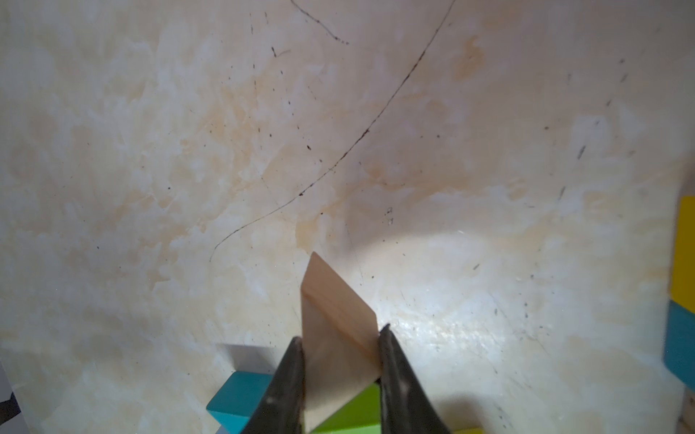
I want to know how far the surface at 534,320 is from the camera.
The camera is 118 millimeters from the surface at 534,320.
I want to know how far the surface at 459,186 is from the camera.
The camera is 117 millimeters from the surface at 459,186.
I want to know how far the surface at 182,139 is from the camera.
The camera is 160 millimeters from the surface at 182,139.
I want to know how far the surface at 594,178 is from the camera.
The camera is 101 millimeters from the surface at 594,178.
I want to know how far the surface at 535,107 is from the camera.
The camera is 102 millimeters from the surface at 535,107.
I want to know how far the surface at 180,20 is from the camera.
The camera is 143 millimeters from the surface at 180,20.
